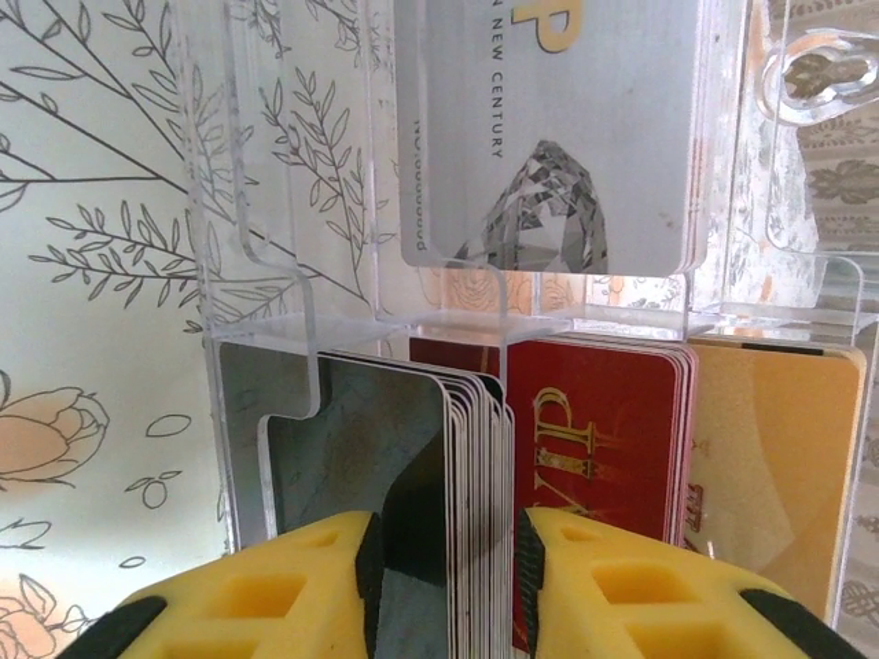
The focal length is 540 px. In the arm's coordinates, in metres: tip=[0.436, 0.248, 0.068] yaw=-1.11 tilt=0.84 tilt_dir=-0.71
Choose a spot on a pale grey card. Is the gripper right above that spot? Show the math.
Pale grey card: at (550, 137)
Going straight down, the gripper lands at: (450, 533)
Offset right in the image ≈ 0.011 m
Offset up in the image ≈ 0.066 m
Image right, in the arm's axes = (cos(yaw), sin(yaw)) = (cos(-1.11), sin(-1.11)) = (0.445, -0.896)
Image up, in the arm's axes = (-sin(yaw), cos(yaw)) = (0.896, 0.445)
Move = offset right × image right + offset up × image up = 0.011 × (0.445, -0.896) + 0.066 × (0.896, 0.445) = (0.064, 0.020) m
Goal = tip + move = (0.436, 0.248) + (0.064, 0.020) = (0.500, 0.268) m
Length of the move = √(0.064² + 0.020²) = 0.067 m
Lined up (within 0.02 m)? 0.067 ≥ 0.02, so no
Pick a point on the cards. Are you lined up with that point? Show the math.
Cards: at (474, 453)
Going straight down, the gripper lands at: (450, 533)
Offset right in the image ≈ -0.001 m
Offset up in the image ≈ 0.017 m
Image right, in the arm's axes = (cos(yaw), sin(yaw)) = (cos(-1.11), sin(-1.11)) = (0.445, -0.896)
Image up, in the arm's axes = (-sin(yaw), cos(yaw)) = (0.896, 0.445)
Move = offset right × image right + offset up × image up = -0.001 × (0.445, -0.896) + 0.017 × (0.896, 0.445) = (0.015, 0.008) m
Goal = tip + move = (0.436, 0.248) + (0.015, 0.008) = (0.451, 0.256) m
Length of the move = √(0.015² + 0.008²) = 0.017 m
Lined up (within 0.02 m)? 0.017 < 0.02, so yes
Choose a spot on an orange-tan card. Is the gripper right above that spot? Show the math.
Orange-tan card: at (776, 467)
Going straight down, the gripper lands at: (450, 533)
Offset right in the image ≈ 0.091 m
Offset up in the image ≈ -0.008 m (measured in the arm's xy plane; from this camera angle, the point appears above the landing spot)
Image right, in the arm's axes = (cos(yaw), sin(yaw)) = (cos(-1.11), sin(-1.11)) = (0.445, -0.896)
Image up, in the arm's axes = (-sin(yaw), cos(yaw)) = (0.896, 0.445)
Move = offset right × image right + offset up × image up = 0.091 × (0.445, -0.896) + (-0.008) × (0.896, 0.445) = (0.033, -0.085) m
Goal = tip + move = (0.436, 0.248) + (0.033, -0.085) = (0.469, 0.163) m
Length of the move = √(0.033² + (-0.085)²) = 0.091 m
Lined up (within 0.02 m)? 0.091 ≥ 0.02, so no
